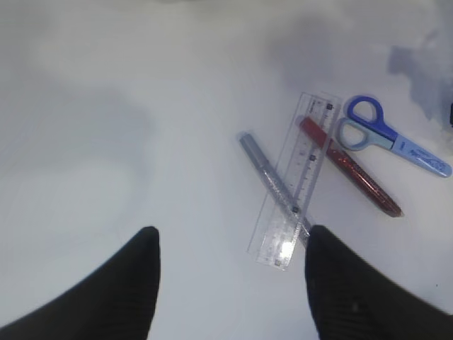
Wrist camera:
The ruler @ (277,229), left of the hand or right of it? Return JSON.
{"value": "right"}
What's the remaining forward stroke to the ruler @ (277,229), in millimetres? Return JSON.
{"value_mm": 180}
